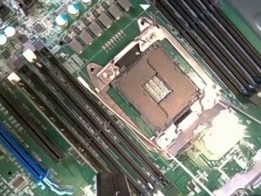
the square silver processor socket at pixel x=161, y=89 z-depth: 10in.
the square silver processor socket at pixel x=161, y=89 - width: 3in.
